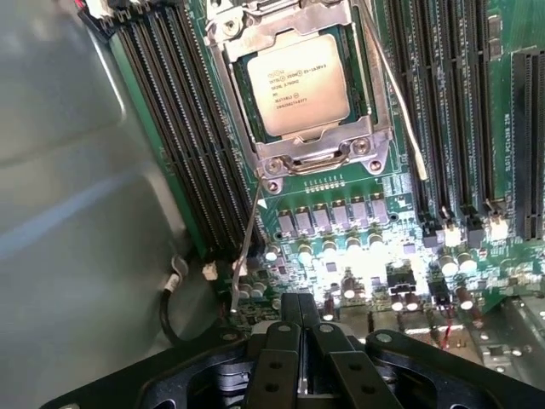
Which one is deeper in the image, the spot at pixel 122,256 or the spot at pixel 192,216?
the spot at pixel 192,216

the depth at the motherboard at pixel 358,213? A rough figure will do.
Roughly 0.18 m.

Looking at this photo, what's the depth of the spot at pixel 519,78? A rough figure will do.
The spot at pixel 519,78 sits about 0.14 m away.

